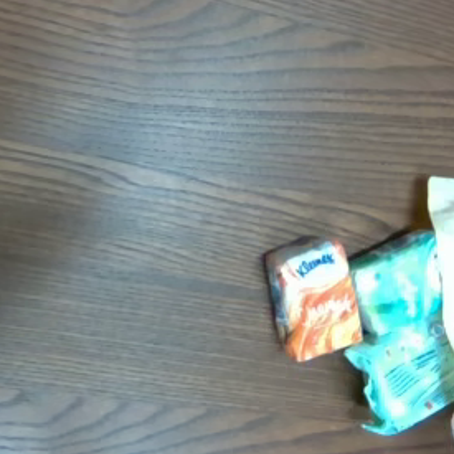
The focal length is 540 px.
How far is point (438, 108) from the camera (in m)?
0.412
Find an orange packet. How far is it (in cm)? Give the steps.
Position in the image: (312, 291)
Edges: (275, 306), (352, 288)
Apparent size = √((352 - 275)² + (306 - 288)²) = 79 px
Actual size ≈ 5.4 cm
Depth = focal length × actual size / apparent size = 540 × 5.4 / 79 = 36.9 cm
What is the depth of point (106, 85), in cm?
36.0
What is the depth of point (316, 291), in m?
0.361
